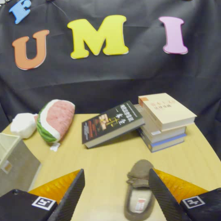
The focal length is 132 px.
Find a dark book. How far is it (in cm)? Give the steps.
Pixel: (111, 123)
Edge pixels: (81, 138), (139, 111)
Apparent span = sqrt((139 - 81)^2 + (138 - 111)^2) = 64 px
Physical span: about 26.2 cm
Depth = focal length * physical span / apparent span = 132 * 26.2 / 64 = 54.0 cm
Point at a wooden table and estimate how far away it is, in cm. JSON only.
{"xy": [108, 160], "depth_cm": 44.9}
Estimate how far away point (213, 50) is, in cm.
63.4
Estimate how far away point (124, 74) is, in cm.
75.6
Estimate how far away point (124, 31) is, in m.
0.626
